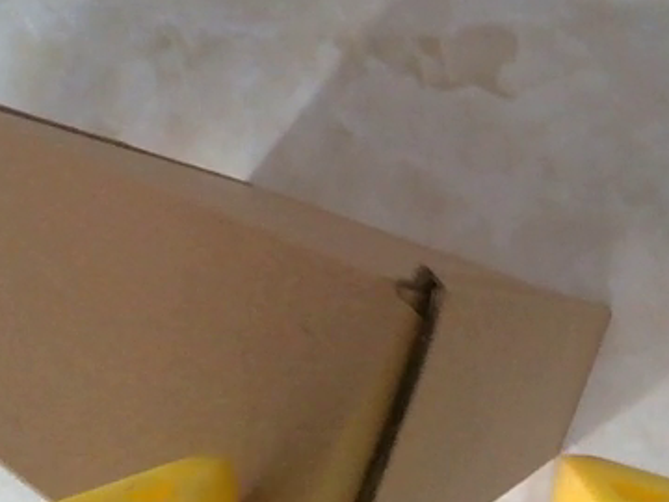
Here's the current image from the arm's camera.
Tell me how far into the scene pixel column 575, row 134 sits, measured from the camera. Use mm. about 241 millimeters
Relative to the camera, is pixel column 668, row 173 nearer than pixel column 8, row 489? Yes or no? yes
Need the closer of pixel column 142, row 251 and pixel column 666, row 205 to the camera. pixel column 142, row 251
Depth of pixel column 88, row 270 from the viewer (mm)? about 147 millimeters
